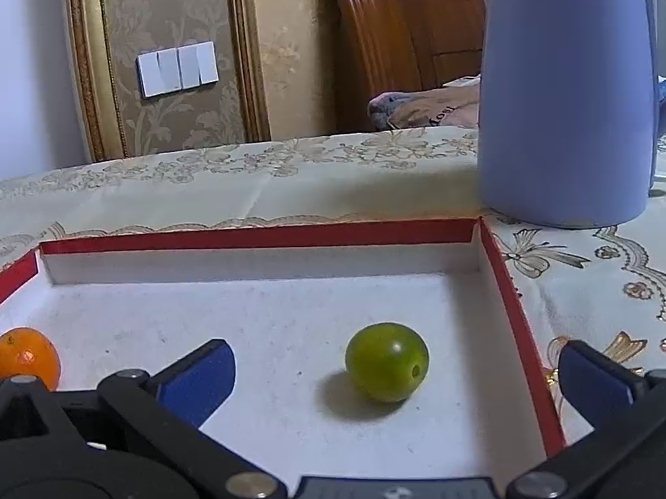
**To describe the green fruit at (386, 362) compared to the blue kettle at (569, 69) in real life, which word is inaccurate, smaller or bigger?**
Bigger

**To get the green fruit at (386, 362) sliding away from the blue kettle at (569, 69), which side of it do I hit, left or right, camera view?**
Right

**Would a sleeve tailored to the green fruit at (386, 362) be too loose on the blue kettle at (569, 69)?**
No

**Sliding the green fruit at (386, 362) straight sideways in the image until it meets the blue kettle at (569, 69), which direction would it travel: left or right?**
Right

